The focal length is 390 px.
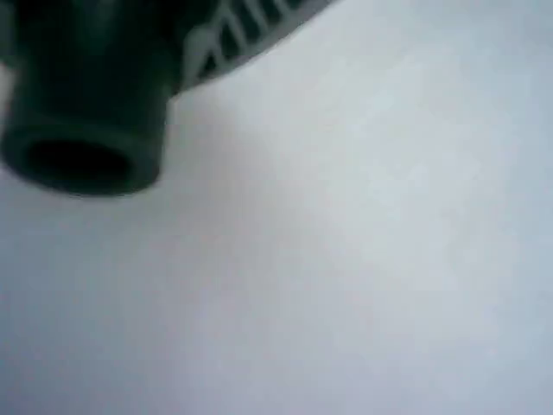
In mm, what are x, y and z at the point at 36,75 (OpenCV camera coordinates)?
(-37, -19, 57)

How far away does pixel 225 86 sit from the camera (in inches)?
4.84

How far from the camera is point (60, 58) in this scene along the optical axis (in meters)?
0.057

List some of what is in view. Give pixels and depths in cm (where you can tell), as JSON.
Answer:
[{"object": "dark sleeve", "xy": [87, 112], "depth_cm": 5.6}, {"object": "white sheet", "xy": [371, 260]}]

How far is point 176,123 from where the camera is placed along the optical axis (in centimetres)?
12.8

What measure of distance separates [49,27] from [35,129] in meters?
0.016

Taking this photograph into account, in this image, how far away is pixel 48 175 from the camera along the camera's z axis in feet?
0.224

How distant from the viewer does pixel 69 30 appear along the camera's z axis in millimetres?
58

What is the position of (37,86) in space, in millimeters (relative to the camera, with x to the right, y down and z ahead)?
(-36, -18, 57)

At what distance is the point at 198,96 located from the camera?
124 millimetres

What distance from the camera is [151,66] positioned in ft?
0.205

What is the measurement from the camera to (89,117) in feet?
0.183
